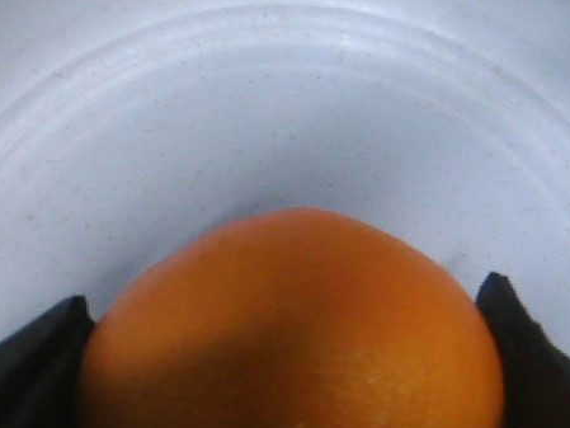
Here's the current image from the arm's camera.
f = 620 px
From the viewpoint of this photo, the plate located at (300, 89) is 17 centimeters away.
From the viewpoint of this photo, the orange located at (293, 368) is 8 centimeters away.
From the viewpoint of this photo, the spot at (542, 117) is 17 centimeters away.
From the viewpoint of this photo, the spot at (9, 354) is 9 centimeters away.
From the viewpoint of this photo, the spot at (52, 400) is 9 centimeters away.
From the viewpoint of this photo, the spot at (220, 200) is 16 centimeters away.
